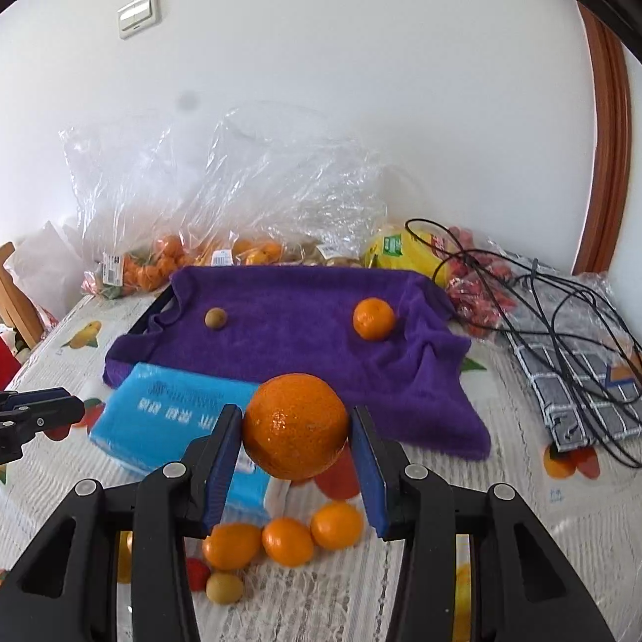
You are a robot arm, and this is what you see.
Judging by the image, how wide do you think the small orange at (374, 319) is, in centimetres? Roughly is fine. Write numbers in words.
five centimetres
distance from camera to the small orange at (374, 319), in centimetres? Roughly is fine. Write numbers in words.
thirty centimetres
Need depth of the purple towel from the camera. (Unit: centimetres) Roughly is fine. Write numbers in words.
thirty-four centimetres
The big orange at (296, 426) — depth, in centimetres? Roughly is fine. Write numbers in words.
ten centimetres
